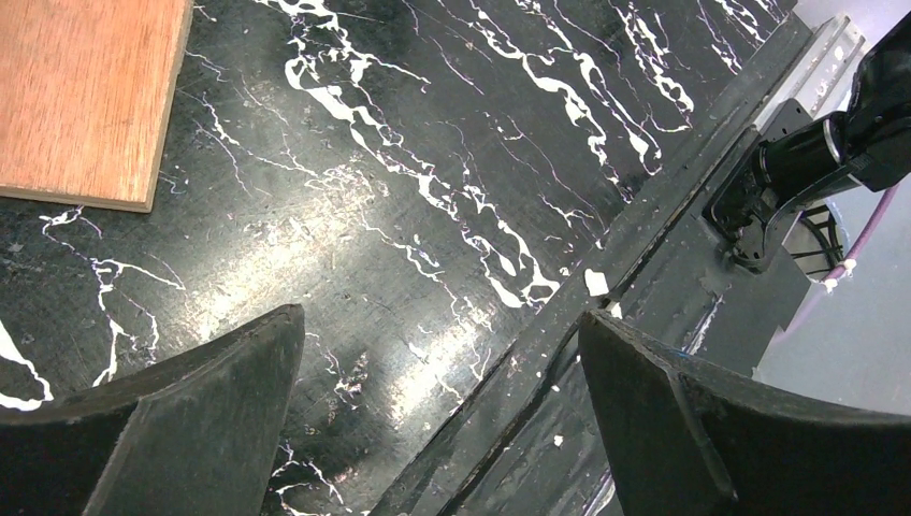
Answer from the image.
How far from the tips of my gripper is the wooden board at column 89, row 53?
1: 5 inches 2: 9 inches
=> 2
